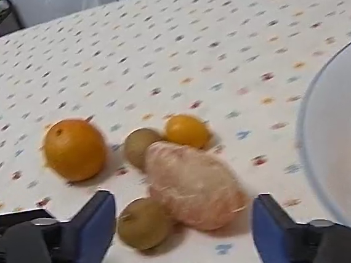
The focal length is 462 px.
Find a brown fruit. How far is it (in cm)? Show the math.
Location: (145, 223)
Edge pixels: (125, 207), (161, 243)
Apparent span = √((161 - 125)² + (243 - 207)²) = 51 px
Physical span ≈ 2.6 cm
Distance = focal length × physical span / apparent span = 462 × 2.6 / 51 = 23.6 cm
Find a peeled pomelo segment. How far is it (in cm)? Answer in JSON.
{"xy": [194, 185], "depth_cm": 22.6}
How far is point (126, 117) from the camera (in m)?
0.345
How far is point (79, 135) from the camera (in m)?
0.284
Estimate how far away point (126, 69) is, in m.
0.410
